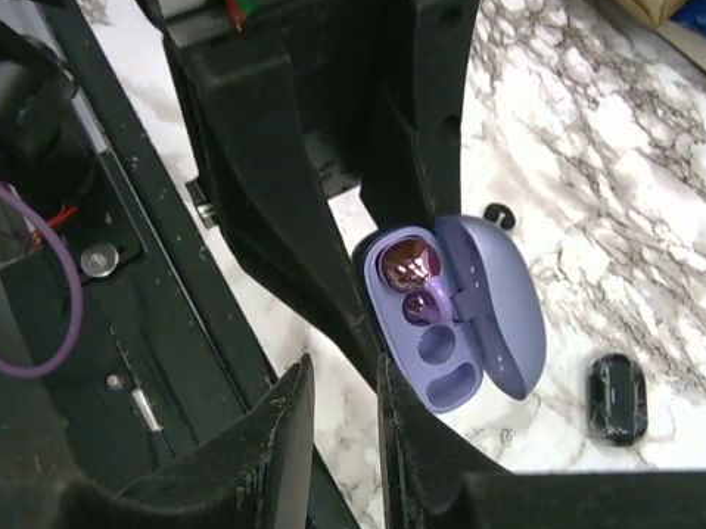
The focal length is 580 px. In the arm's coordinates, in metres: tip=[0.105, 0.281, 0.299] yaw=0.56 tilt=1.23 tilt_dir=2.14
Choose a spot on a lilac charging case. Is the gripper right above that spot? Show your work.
Lilac charging case: at (493, 336)
Where the gripper would land: (368, 467)
Offset right in the picture ≈ 0.043 m
Offset up in the picture ≈ 0.017 m
Picture right, in the arm's axes = (cos(yaw), sin(yaw)) = (cos(0.56), sin(0.56)) = (0.847, 0.531)
Picture up, in the arm's axes = (-sin(yaw), cos(yaw)) = (-0.531, 0.847)
Move = offset right · picture right + offset up · picture up = 0.043 · (0.847, 0.531) + 0.017 · (-0.531, 0.847) = (0.027, 0.037) m
Target = tip + move = (0.105, 0.281) + (0.027, 0.037) = (0.132, 0.318) m
Distance to move = √(0.027² + 0.037²) = 0.046 m
Lined up (within 0.02 m)? 0.046 ≥ 0.02, so no
